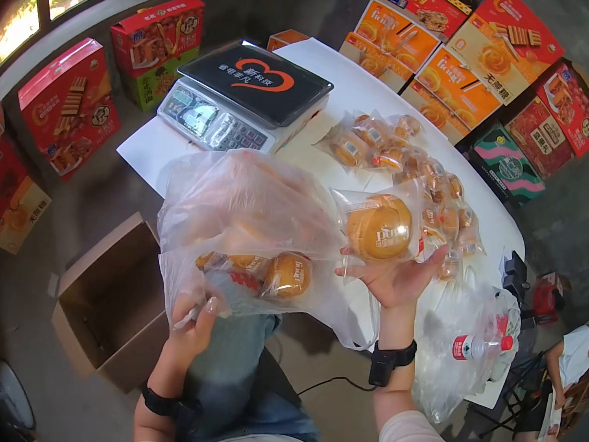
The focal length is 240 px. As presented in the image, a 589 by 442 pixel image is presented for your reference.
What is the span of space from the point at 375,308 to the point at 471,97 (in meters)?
1.09

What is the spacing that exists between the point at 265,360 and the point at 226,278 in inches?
6.96

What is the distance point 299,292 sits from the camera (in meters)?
0.40

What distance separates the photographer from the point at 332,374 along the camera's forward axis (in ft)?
2.63

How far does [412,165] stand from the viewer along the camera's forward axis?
2.010 feet

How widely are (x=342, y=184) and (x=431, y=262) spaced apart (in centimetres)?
32.3

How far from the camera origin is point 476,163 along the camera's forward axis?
3.305ft

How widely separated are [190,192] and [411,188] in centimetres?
52.1

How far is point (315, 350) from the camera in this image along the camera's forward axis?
79.6 cm

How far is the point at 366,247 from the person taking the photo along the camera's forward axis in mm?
245

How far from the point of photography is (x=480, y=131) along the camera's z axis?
3.013ft

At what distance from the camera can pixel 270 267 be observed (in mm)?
415

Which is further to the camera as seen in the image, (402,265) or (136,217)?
(136,217)

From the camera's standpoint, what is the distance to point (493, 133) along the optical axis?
2.776ft

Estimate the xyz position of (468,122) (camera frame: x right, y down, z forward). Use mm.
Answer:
(848, -492, 894)

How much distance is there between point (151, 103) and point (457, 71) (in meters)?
1.54

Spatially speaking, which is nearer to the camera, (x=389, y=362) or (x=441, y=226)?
(x=389, y=362)

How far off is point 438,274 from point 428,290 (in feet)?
0.18

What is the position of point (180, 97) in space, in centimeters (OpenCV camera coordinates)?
(-28.5, -30.1, 49.0)

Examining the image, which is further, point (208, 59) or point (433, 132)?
point (433, 132)

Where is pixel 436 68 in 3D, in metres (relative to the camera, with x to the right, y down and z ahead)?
(0.638, -0.712, 0.806)

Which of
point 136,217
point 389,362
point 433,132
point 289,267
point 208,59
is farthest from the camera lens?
point 433,132

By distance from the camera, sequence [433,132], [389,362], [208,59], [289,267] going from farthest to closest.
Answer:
[433,132] → [208,59] → [289,267] → [389,362]
